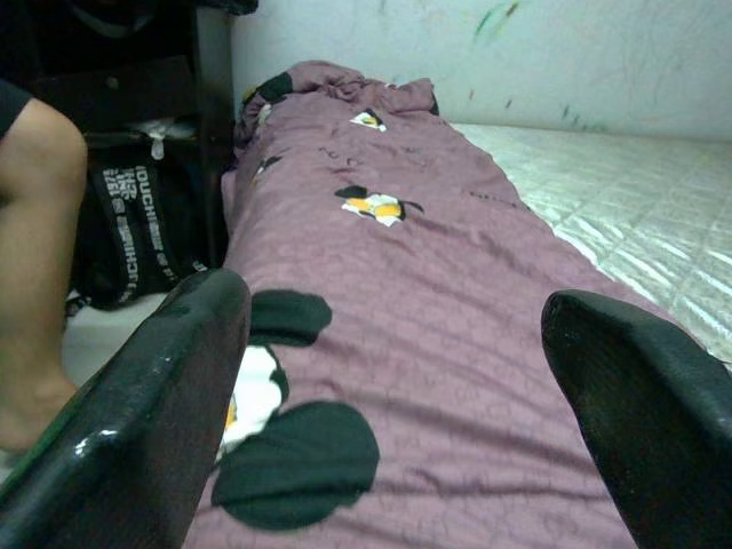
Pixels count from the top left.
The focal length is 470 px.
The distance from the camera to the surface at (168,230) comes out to 1040 millimeters.
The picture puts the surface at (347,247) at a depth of 538 millimeters.
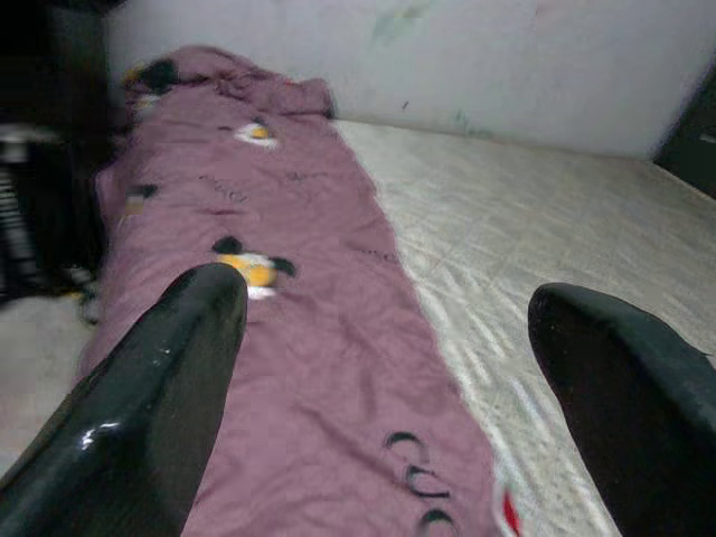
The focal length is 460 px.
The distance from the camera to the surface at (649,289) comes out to 911 millimeters.
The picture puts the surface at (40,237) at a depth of 949 millimeters.
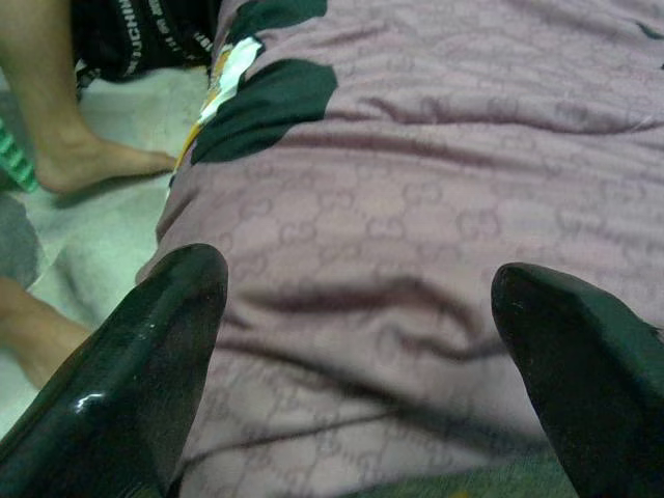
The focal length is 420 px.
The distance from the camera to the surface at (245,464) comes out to 137 millimeters.
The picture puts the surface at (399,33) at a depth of 304 millimeters.
